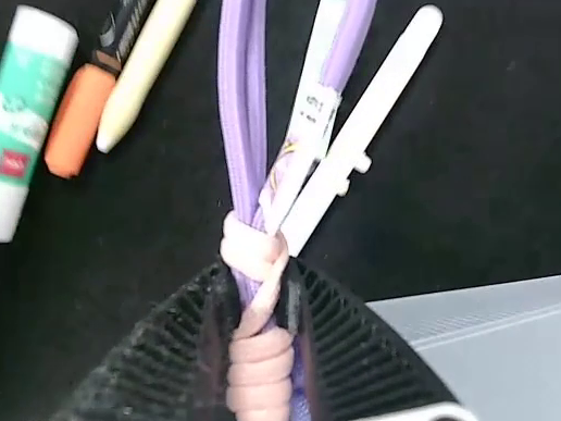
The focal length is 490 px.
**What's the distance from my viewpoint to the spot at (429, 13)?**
about 19.5 cm

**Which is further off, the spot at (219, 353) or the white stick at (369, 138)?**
the white stick at (369, 138)

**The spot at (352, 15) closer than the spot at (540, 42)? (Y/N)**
Y

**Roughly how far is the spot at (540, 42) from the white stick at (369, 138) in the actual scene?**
about 8.3 cm

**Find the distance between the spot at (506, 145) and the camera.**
about 20.2 cm

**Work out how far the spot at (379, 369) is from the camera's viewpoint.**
about 9.5 cm

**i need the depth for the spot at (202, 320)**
about 10.9 cm

